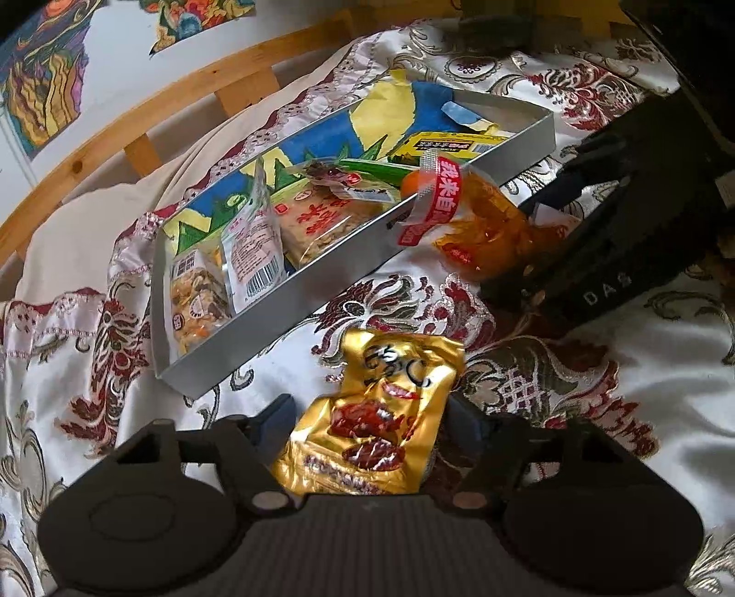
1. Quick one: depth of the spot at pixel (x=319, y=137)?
~37.1 cm.
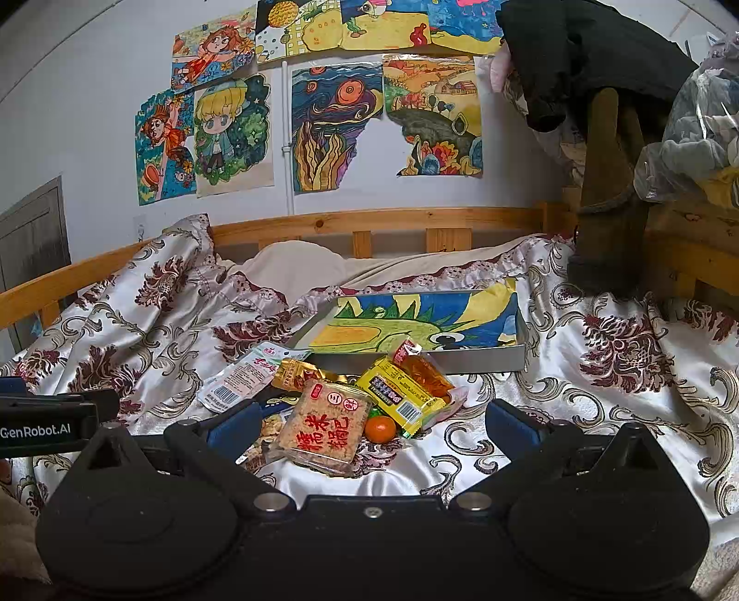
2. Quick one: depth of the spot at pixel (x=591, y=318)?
~46.6 cm.
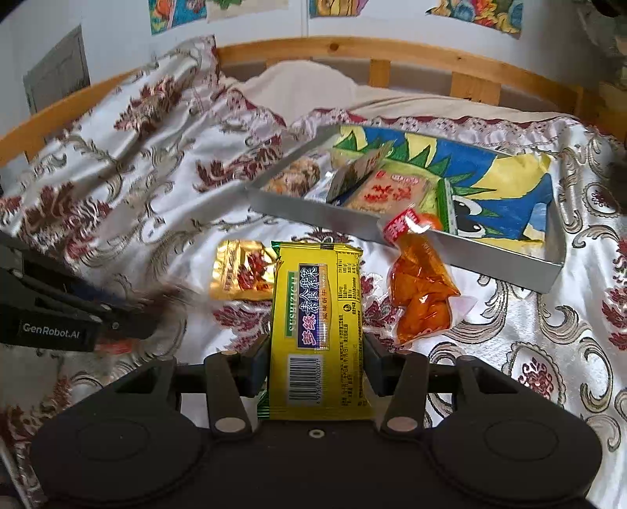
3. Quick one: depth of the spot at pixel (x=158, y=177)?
~36.2 cm.
